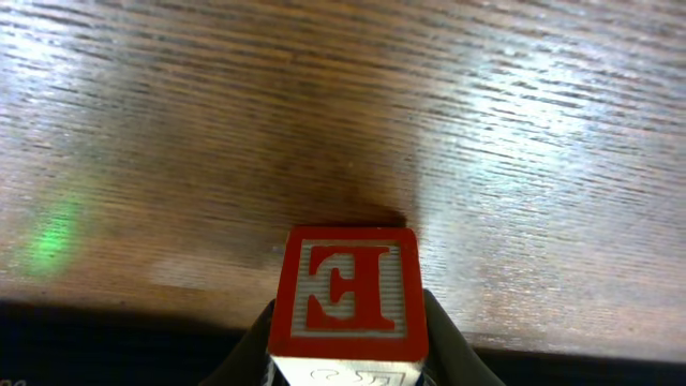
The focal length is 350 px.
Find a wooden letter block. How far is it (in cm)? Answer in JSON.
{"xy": [348, 337], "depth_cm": 6.4}
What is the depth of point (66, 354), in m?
0.121
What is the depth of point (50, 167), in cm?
7.2
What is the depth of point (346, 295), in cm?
7.0
